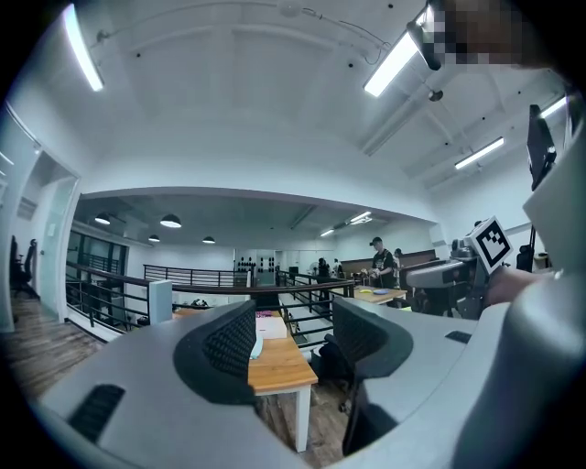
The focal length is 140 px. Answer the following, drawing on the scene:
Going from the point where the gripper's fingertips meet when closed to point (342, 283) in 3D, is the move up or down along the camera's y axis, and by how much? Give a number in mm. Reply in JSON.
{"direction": "down", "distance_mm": 627}

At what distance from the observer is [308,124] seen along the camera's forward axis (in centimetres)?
219.2

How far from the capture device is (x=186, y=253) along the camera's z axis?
563.8 centimetres

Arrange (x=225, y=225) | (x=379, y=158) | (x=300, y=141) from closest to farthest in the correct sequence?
(x=300, y=141)
(x=379, y=158)
(x=225, y=225)

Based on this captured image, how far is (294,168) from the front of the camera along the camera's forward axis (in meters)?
1.924

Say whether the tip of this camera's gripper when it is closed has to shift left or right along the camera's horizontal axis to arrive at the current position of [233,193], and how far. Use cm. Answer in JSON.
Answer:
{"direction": "left", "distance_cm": 80.3}

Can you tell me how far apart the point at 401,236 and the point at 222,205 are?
6586mm

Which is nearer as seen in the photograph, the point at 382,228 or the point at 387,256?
the point at 387,256

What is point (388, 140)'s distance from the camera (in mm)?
2160

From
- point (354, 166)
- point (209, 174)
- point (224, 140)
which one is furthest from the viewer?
point (354, 166)

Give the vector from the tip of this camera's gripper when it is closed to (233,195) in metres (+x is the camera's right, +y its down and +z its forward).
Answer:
(-0.811, -0.556, 1.610)

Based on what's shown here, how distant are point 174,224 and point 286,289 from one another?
3141 millimetres

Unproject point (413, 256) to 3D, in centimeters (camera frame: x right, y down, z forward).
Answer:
(405.1, 77.5, 383.2)

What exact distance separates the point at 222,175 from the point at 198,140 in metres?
0.827

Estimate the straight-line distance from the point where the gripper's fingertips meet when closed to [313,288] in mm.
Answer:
1656

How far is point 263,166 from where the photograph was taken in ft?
5.844

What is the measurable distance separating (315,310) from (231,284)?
4.830 metres

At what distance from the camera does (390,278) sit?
7.068ft

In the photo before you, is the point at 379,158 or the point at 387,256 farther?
the point at 379,158

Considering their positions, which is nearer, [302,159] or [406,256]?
[302,159]

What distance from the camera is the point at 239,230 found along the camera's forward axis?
6.295 metres

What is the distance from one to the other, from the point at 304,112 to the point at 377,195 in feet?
6.604

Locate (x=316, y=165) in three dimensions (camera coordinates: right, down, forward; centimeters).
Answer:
(35.0, -108.8, 206.6)

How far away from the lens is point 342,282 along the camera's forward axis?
176.4 centimetres

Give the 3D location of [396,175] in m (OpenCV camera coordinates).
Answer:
(2.423, -1.385, 2.728)

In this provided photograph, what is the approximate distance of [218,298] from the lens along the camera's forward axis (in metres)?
5.206

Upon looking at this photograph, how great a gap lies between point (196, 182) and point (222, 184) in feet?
1.140
